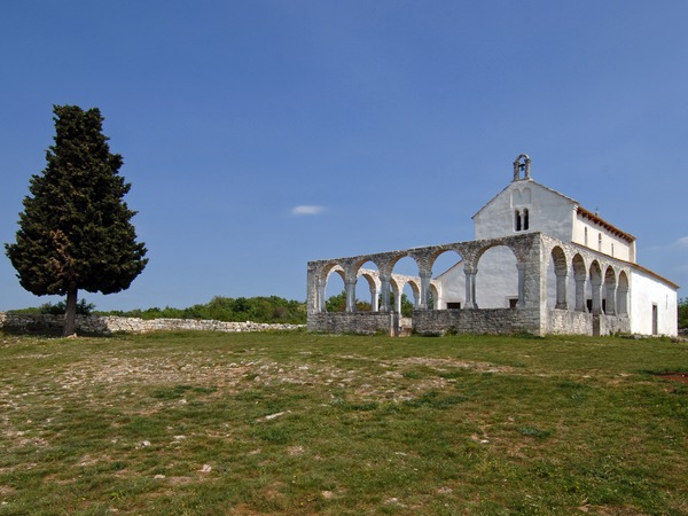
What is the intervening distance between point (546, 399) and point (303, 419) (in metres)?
4.72

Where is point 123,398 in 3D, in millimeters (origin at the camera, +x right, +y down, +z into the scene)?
(-4795, 3051, 11938)

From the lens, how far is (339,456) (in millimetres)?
7707

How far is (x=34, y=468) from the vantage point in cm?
754

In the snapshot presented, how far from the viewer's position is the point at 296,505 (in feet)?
20.2

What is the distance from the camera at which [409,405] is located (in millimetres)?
10547

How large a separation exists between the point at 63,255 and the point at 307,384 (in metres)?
20.3

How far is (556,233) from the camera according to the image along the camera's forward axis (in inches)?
1437

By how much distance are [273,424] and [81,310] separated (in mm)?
30969

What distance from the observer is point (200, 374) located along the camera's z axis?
14.8 meters

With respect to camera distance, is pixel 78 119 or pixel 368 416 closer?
pixel 368 416

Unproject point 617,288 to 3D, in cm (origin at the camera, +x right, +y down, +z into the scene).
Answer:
(1763, 196, 3544)

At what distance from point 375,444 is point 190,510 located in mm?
3125

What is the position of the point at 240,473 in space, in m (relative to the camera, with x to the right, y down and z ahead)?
(-1.36, 2.81, 7.19)

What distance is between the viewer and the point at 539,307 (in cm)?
2522

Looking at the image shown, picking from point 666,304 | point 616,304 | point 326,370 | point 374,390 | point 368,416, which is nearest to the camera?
point 368,416

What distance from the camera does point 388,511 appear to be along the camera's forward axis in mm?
5934

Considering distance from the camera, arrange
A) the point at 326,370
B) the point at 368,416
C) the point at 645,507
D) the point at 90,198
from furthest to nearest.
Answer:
the point at 90,198 > the point at 326,370 > the point at 368,416 > the point at 645,507

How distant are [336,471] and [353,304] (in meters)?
27.8

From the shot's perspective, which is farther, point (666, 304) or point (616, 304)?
point (666, 304)

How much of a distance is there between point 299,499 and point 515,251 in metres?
22.7

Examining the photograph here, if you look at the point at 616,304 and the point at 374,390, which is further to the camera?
the point at 616,304

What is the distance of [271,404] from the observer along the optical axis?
1094cm
